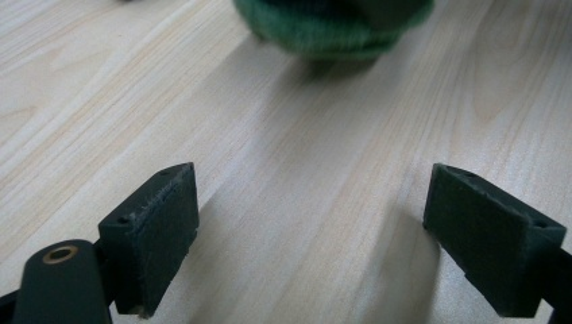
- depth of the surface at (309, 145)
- 4.7 in.
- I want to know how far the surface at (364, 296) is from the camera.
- 3.6 in.
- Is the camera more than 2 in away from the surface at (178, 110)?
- Yes.
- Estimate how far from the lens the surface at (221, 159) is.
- 4.6 in.
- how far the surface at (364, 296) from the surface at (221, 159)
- 2.8 in.
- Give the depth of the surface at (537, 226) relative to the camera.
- 2.2 in.
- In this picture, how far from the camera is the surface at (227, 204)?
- 4.2 in.
